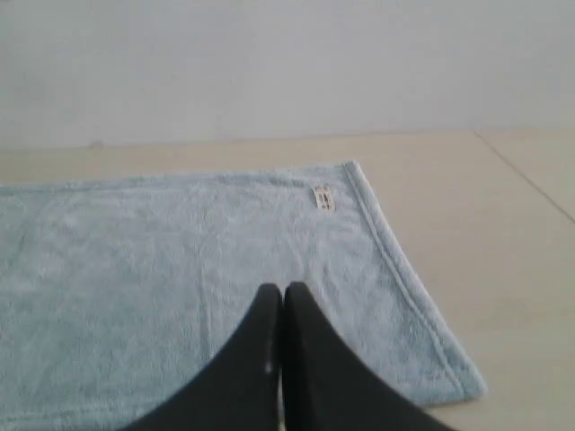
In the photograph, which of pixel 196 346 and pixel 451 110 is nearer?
pixel 196 346

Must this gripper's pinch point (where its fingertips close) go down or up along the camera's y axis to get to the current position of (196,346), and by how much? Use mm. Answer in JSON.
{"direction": "down", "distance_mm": 70}

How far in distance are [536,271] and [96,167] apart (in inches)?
17.89

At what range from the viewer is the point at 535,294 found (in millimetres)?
340

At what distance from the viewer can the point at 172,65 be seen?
486 mm

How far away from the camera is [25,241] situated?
0.40 metres

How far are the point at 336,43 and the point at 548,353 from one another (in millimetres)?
356

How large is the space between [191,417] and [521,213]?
0.44 m

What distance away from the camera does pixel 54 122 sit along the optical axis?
0.51 meters

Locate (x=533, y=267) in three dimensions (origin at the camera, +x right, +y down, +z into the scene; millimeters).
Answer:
(202, 58, 366)

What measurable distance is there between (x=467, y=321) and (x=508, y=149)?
293 millimetres

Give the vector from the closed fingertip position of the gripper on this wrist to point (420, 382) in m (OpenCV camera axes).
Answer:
(0.084, 0.086, 0.160)

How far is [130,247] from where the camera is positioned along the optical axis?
0.39m

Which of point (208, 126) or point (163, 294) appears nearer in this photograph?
point (163, 294)

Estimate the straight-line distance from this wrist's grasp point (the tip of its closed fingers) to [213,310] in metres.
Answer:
0.22

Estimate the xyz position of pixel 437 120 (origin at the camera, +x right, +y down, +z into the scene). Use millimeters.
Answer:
(192, -95, 563)

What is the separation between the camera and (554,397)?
0.875 ft

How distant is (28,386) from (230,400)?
10.90 inches

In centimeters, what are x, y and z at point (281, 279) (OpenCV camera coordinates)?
(-0.4, 6.6, 34.8)

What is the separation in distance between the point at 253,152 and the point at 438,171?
216 millimetres

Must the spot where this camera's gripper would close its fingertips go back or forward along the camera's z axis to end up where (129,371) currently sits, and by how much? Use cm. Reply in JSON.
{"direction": "forward", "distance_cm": 16.6}

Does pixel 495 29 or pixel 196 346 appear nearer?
pixel 196 346

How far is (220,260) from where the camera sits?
37.2 cm

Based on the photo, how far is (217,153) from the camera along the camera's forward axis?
534mm

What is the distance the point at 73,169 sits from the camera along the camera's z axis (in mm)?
507
